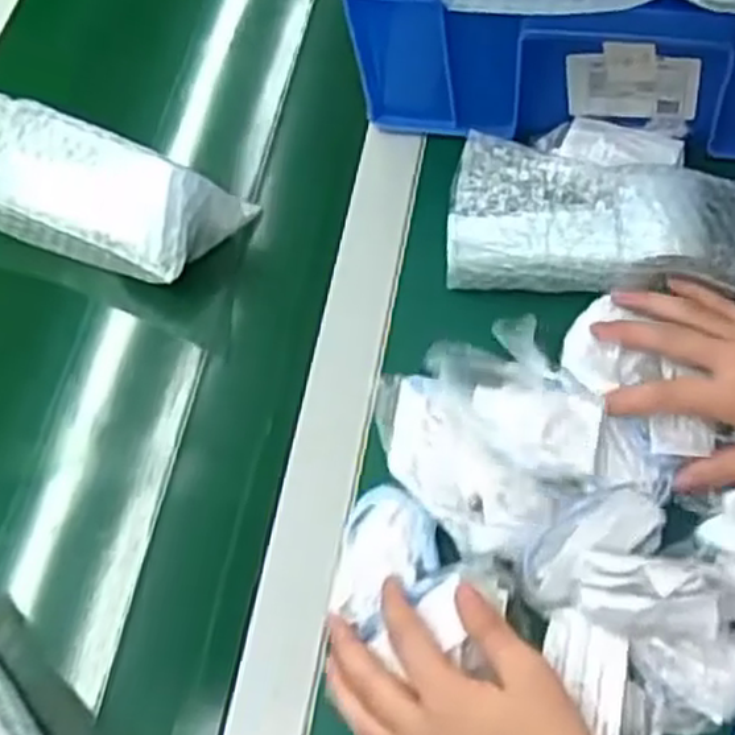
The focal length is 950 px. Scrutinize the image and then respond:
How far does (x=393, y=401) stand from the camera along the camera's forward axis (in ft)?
1.840

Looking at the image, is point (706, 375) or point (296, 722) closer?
point (706, 375)

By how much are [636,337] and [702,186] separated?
0.328 ft

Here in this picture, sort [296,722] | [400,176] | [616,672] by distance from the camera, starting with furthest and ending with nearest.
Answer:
[400,176]
[296,722]
[616,672]

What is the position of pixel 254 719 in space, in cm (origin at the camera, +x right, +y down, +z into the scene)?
(-6.1, 19.2, 58.7)

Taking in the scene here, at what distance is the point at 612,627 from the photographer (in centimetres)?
47.5

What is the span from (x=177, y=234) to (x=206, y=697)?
9.79 inches

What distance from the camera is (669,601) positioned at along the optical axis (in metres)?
0.466

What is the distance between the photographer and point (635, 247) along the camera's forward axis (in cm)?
51.7

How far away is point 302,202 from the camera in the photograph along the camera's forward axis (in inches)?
24.23

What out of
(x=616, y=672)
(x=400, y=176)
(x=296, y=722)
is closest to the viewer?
(x=616, y=672)

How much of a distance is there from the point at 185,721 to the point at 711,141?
442 mm

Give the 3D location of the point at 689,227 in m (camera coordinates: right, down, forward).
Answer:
(0.180, -0.078, 0.512)

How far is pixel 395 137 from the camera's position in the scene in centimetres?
63.3

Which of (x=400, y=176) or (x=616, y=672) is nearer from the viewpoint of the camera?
(x=616, y=672)

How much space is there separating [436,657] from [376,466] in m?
0.115

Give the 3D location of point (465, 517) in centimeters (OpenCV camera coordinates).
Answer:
(5.3, 7.6, 51.7)

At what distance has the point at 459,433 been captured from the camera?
20.88 inches

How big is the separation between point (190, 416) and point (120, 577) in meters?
0.092

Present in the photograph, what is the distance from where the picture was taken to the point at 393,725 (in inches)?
18.40

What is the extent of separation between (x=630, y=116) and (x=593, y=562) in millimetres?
278

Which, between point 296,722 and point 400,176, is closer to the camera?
point 296,722

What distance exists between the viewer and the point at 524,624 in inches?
19.93
